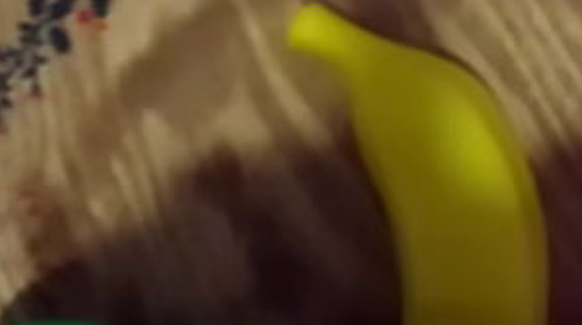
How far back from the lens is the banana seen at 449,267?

Approximately 14.9 cm

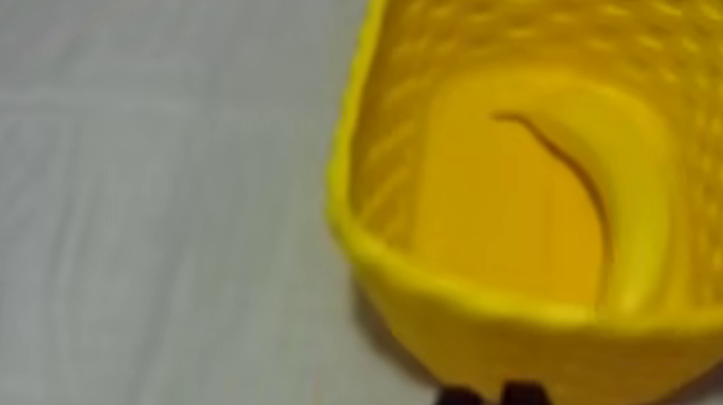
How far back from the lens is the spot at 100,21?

Approximately 48.7 cm

